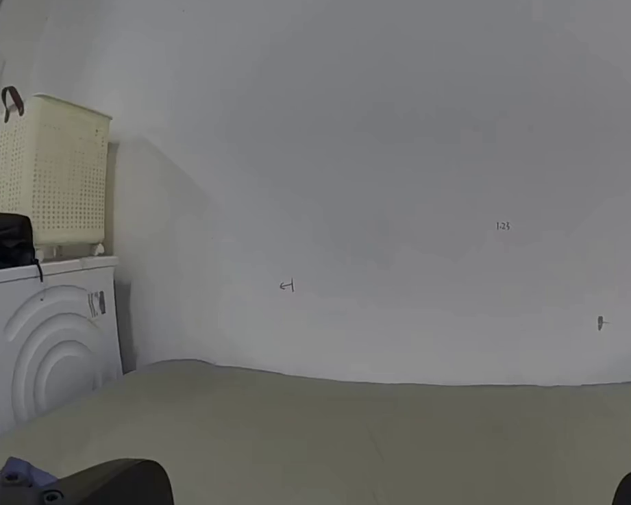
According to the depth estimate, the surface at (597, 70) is 917 millimetres from the camera.
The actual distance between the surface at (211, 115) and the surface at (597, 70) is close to 1246 millimetres.
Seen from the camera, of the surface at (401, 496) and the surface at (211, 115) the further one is the surface at (211, 115).
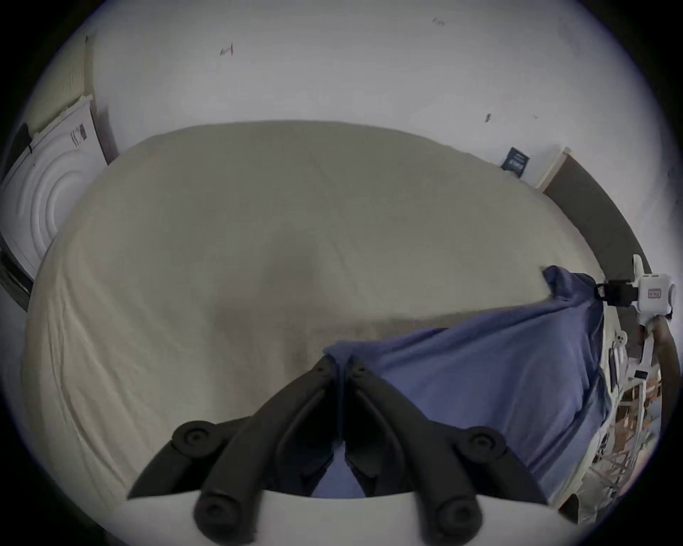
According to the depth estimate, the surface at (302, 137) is 409 millimetres from the camera.
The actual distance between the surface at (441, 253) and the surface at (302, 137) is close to 410 millimetres.
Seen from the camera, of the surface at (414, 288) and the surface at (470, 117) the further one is the surface at (470, 117).
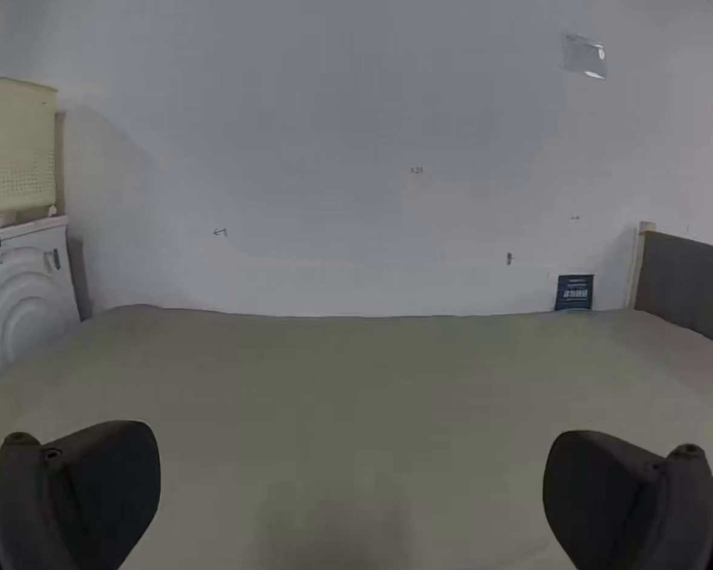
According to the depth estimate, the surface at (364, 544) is 331 millimetres from the camera.
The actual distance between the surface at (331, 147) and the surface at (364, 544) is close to 981 millimetres.
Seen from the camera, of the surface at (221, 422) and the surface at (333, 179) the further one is the surface at (333, 179).
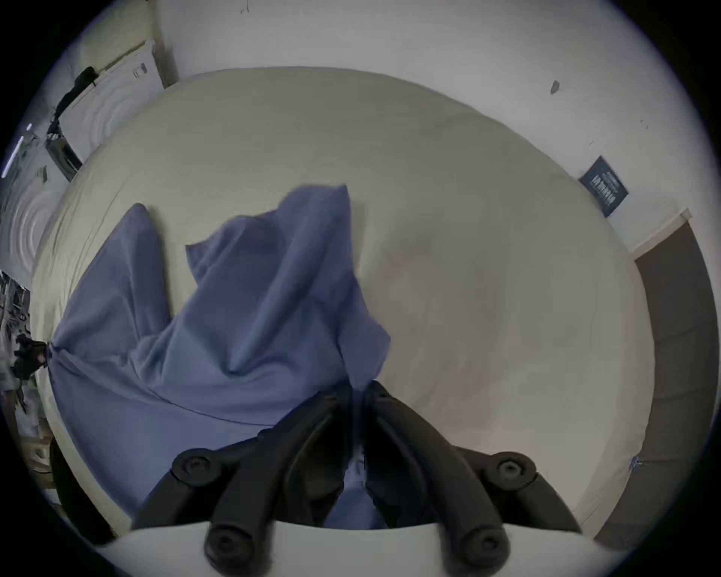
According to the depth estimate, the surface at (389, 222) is 173 millimetres from the camera.
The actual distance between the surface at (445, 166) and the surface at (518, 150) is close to 254 millimetres.
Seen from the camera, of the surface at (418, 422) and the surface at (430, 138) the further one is the surface at (430, 138).
